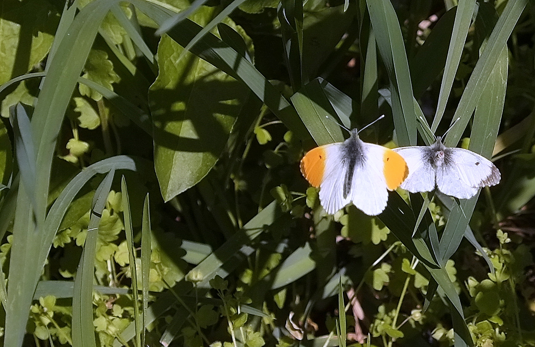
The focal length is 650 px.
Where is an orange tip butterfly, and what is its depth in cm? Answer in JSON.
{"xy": [354, 174], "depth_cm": 25.2}
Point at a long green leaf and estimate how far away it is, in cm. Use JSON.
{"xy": [478, 145], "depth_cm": 25.0}
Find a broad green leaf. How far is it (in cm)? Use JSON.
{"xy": [191, 116], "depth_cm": 28.0}
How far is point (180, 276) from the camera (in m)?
0.315
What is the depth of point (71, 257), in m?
0.316
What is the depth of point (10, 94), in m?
0.305
